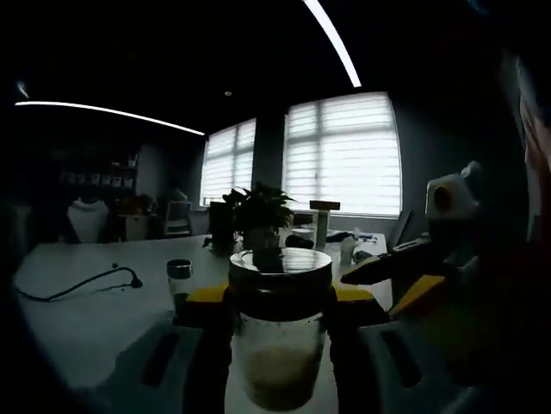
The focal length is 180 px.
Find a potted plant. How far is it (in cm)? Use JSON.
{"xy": [261, 211], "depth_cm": 91.7}
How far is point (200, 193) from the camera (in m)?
4.072
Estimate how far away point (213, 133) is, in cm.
382.2
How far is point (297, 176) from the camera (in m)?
2.689
